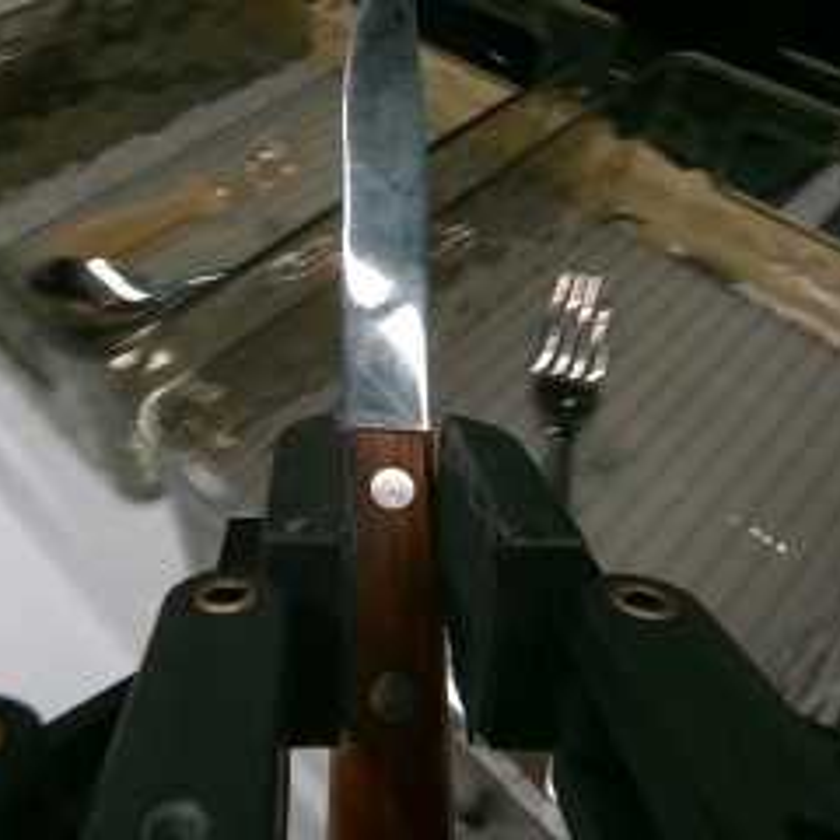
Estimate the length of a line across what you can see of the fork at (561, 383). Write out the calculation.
Actual span ≈ 2.3 cm
Endpoints: (534, 377), (595, 392)
Span in pixels = √((595 - 534)² + (392 - 377)²) = 63 px
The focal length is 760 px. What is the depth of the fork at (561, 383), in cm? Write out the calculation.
Depth = focal length · actual span / span in pixels = 760 · 2.3 / 63 = 27.7 cm
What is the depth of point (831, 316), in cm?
29.7
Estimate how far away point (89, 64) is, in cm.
33.5
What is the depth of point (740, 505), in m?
0.255
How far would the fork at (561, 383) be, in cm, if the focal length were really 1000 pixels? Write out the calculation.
Depth = focal length · actual span / span in pixels = 1000 · 2.3 / 63 = 36.5 cm
